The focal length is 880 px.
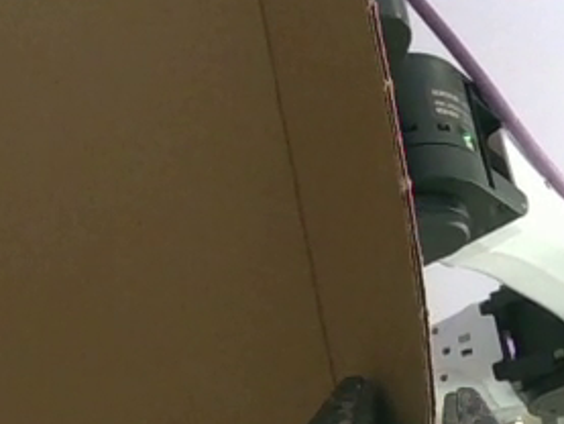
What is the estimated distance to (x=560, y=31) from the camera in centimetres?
82.3

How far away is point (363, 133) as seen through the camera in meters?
0.136

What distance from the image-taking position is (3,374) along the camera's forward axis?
0.177m

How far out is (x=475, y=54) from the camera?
2.740ft

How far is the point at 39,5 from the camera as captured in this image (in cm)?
19.4

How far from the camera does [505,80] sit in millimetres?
846

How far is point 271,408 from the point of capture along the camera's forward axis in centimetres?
14.7

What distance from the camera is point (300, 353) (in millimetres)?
148
